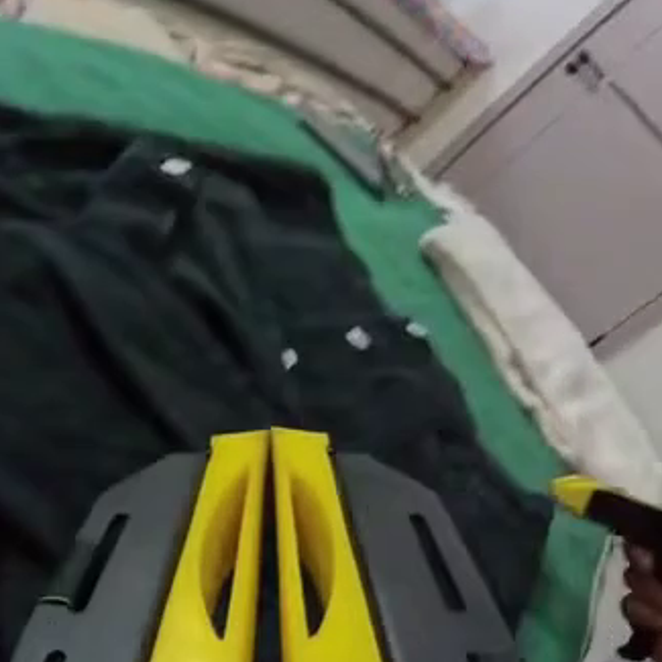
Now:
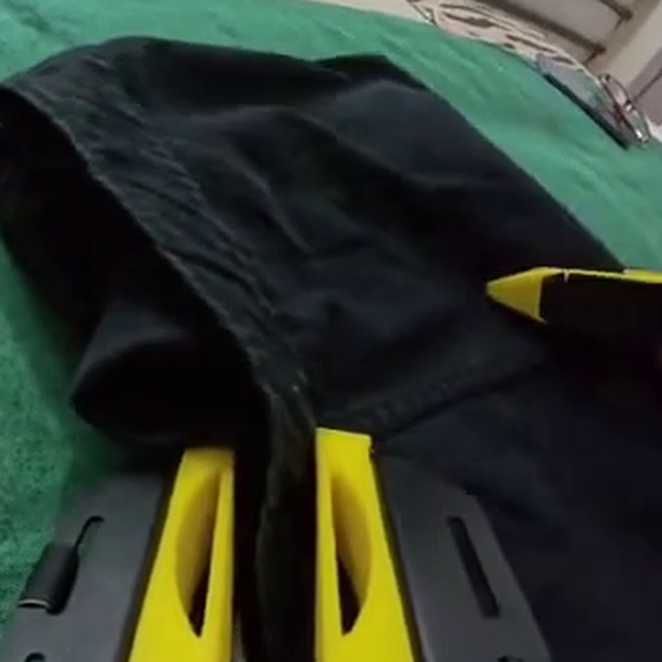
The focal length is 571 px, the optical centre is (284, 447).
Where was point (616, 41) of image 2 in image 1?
[431, 112]
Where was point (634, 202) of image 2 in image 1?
[361, 250]
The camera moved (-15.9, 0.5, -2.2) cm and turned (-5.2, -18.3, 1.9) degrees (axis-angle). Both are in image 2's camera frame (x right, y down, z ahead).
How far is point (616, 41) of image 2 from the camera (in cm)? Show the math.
Match in image 1: (431, 112)
Lens distortion: too large to triangulate
Depth ~ 204.0 cm
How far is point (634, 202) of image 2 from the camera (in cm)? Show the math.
Match in image 1: (361, 250)
Lens distortion: too large to triangulate
Depth ~ 62.5 cm
